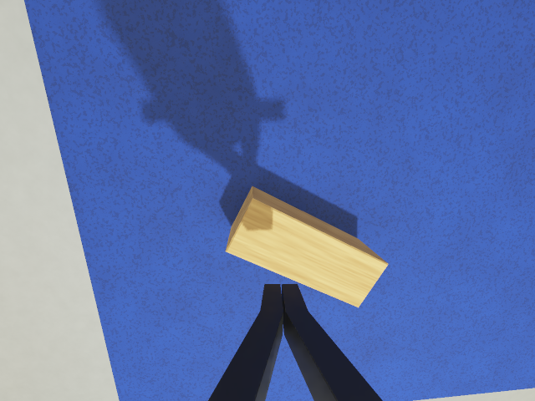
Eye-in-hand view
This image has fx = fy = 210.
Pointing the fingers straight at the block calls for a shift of 23 millimeters to the right and 3 millimeters up.
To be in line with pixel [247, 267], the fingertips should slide 29 millimeters to the left.
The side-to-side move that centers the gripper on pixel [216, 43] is 50 millimeters to the left.
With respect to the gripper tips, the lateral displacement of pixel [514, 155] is 263 millimeters to the right.
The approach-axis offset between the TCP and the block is 53 millimeters.
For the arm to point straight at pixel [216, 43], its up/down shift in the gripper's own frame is 172 millimeters up.
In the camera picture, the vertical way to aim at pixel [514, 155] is up.
